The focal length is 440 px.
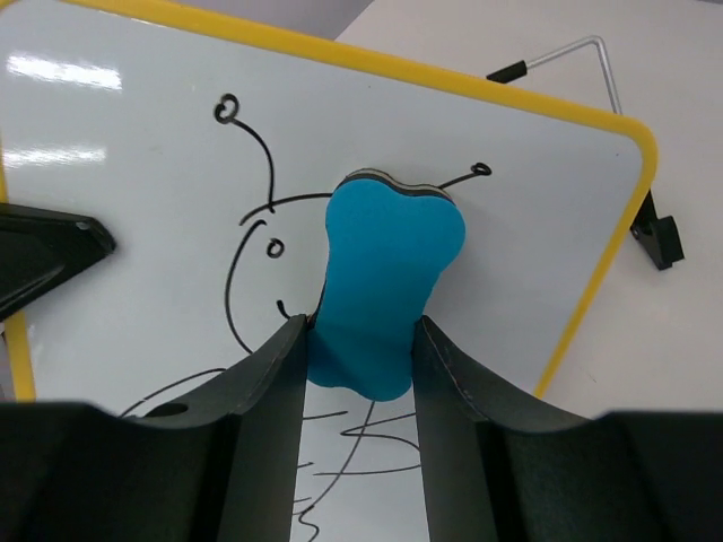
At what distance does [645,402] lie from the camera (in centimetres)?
28.1

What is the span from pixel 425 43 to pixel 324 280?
452mm

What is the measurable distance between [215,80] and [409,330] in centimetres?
9.1

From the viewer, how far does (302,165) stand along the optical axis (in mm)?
133

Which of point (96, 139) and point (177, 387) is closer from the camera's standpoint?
point (96, 139)

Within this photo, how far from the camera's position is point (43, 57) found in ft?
0.357

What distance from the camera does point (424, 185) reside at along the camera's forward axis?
0.439 feet

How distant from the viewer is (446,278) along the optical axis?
157 mm

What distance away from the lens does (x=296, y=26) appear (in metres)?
0.571

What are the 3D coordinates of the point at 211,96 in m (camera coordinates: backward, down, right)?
(-0.121, -0.050, -0.042)

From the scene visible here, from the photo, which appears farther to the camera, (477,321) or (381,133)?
(477,321)

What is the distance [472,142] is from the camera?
138 millimetres

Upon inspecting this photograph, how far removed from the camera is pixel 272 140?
128 millimetres

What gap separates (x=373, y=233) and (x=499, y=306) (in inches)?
2.48

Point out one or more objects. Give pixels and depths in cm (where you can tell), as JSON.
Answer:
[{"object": "eraser", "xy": [384, 277], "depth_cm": 13.2}, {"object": "whiteboard", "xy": [124, 169], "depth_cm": 12.4}, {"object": "wire stand", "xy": [601, 49]}]

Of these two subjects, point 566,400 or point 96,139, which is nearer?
point 96,139

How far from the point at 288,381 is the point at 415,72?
9.1 centimetres

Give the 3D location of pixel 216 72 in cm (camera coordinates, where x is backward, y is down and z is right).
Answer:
(-11.8, -5.5, -4.0)
